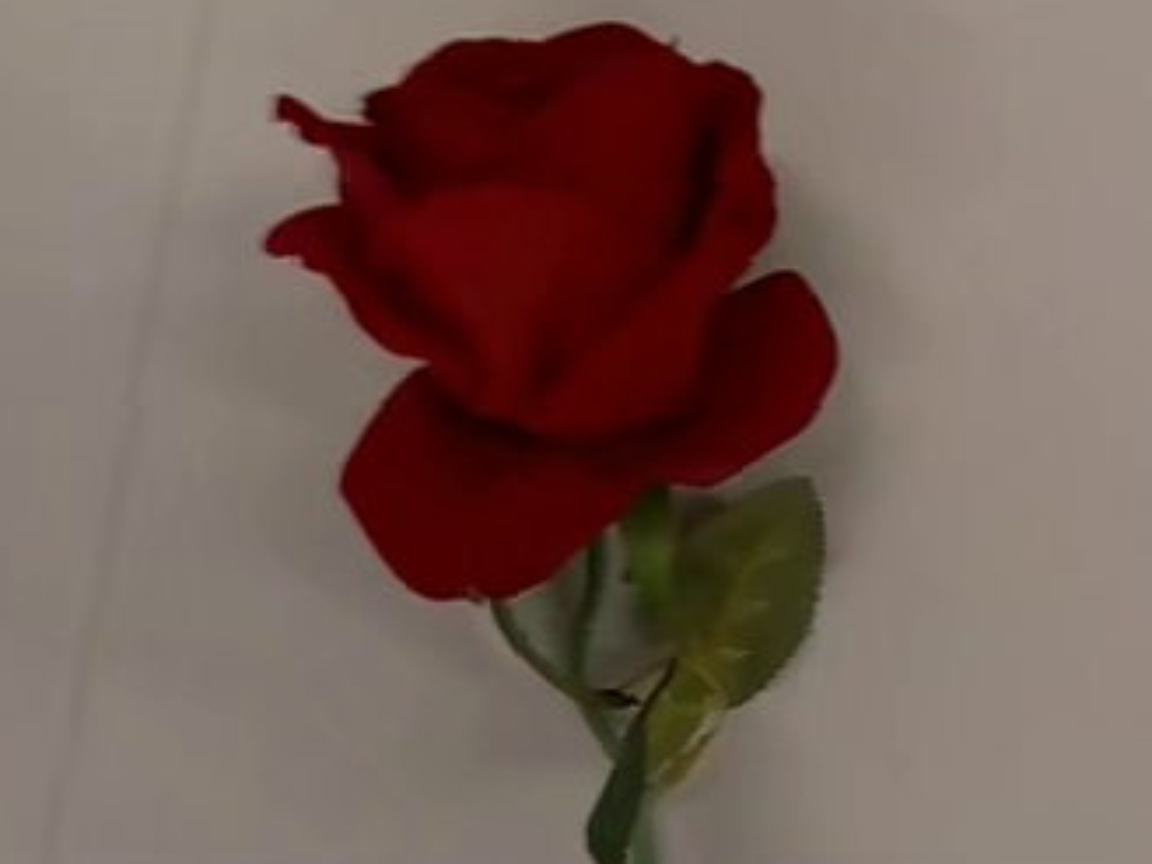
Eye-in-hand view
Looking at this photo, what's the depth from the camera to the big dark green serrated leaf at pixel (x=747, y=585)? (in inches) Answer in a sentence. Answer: The big dark green serrated leaf at pixel (x=747, y=585) has a depth from the camera of 10.8 inches.
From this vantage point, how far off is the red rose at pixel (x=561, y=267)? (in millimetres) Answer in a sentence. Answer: From the viewpoint of this photo, the red rose at pixel (x=561, y=267) is 210 millimetres away.
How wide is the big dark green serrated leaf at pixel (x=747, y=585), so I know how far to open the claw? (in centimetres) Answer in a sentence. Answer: In reality, the big dark green serrated leaf at pixel (x=747, y=585) is 2.8 centimetres wide.
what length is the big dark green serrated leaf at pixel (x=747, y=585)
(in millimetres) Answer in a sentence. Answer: In real life, the big dark green serrated leaf at pixel (x=747, y=585) is about 41 millimetres long.
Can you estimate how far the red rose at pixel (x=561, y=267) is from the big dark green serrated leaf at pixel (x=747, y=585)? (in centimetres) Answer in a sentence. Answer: Taking depth into account, the big dark green serrated leaf at pixel (x=747, y=585) and the red rose at pixel (x=561, y=267) are 8.5 centimetres apart.
